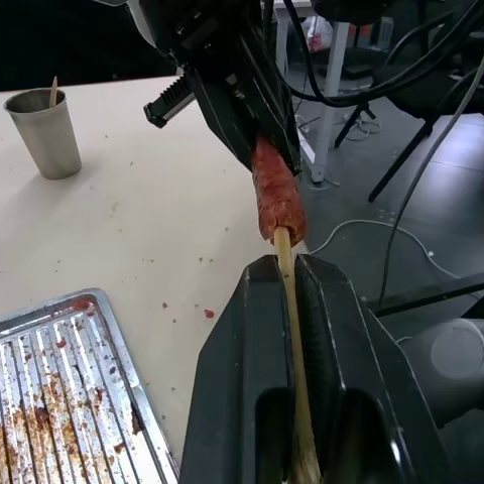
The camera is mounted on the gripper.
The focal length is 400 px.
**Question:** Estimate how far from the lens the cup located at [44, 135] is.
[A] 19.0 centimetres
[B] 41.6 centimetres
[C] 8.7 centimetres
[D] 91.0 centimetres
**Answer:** B

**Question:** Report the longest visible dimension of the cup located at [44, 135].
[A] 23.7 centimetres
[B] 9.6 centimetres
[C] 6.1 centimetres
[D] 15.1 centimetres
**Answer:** B

